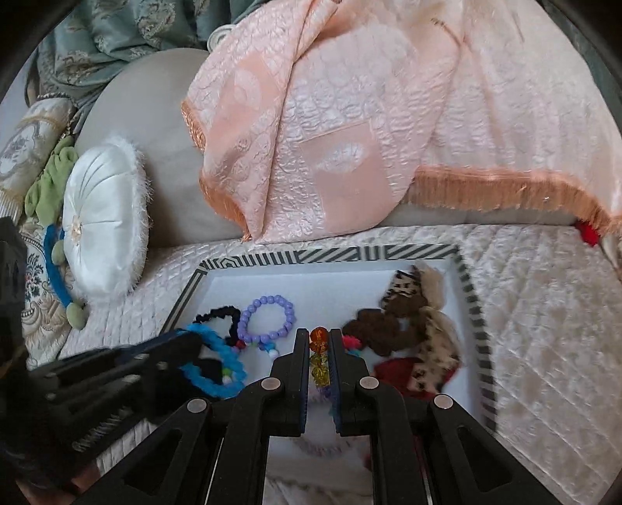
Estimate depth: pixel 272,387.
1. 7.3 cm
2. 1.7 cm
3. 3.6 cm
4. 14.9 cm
1
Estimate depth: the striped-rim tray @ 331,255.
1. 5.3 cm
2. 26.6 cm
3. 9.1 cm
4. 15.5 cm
2
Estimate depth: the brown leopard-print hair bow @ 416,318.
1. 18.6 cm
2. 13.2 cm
1
